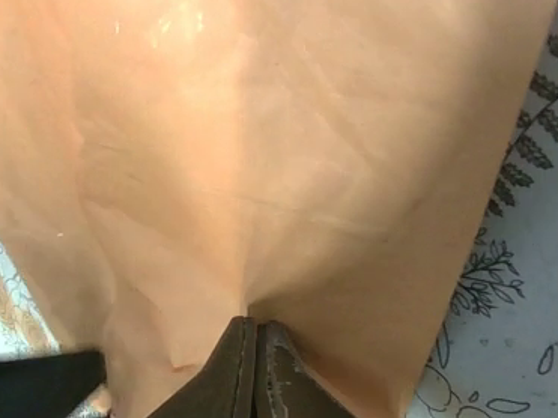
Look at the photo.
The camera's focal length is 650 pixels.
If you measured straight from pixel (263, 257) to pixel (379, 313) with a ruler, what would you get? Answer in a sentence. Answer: The distance of pixel (263, 257) from pixel (379, 313) is about 26 millimetres.
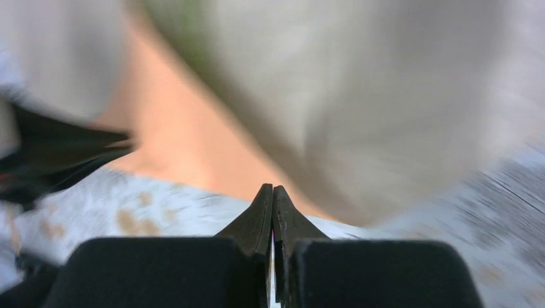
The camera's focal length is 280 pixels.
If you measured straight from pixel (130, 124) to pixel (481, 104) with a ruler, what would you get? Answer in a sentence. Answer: The distance of pixel (130, 124) from pixel (481, 104) is about 300 millimetres.
